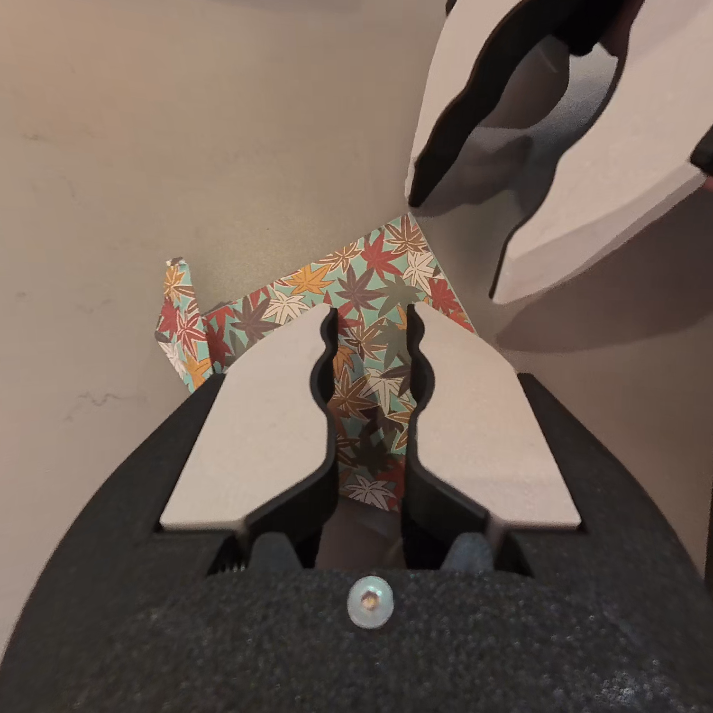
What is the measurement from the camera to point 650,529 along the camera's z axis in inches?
2.36

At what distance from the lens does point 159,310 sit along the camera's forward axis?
0.498 ft

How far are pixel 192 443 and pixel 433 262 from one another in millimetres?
108

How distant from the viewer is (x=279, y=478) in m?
0.071

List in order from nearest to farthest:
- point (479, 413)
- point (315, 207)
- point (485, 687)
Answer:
point (485, 687)
point (479, 413)
point (315, 207)

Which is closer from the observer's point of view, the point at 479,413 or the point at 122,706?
the point at 122,706

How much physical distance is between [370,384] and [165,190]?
4.55 inches

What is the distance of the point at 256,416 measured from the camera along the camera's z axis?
8.4cm

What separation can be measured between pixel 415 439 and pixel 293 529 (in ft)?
0.092

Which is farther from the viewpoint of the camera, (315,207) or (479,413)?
(315,207)

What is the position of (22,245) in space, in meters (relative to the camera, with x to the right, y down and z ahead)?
(-0.133, -0.045, 0.159)

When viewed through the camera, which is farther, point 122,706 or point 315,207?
point 315,207

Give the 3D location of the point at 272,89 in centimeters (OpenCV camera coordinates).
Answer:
(-3.5, -11.5, 16.1)

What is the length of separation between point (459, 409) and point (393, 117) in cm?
13.4

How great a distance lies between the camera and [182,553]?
0.201 feet

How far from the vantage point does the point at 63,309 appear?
15.4 centimetres

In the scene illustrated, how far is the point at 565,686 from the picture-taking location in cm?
4.3

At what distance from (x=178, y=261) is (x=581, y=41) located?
152 mm

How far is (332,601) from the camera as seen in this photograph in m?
0.051

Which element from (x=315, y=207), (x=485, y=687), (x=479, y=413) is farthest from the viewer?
(x=315, y=207)

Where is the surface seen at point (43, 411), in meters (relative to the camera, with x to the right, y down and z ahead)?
(-0.116, 0.020, 0.150)

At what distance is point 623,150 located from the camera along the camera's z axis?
0.078m

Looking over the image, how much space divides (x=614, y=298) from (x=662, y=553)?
11.3cm
